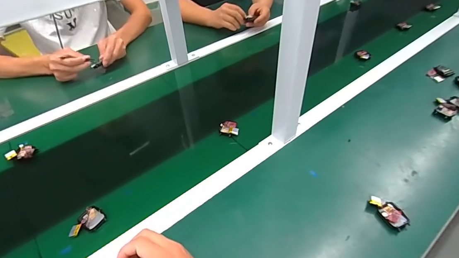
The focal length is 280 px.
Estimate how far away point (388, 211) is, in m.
0.473
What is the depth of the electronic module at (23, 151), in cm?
61.2
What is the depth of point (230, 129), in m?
0.638
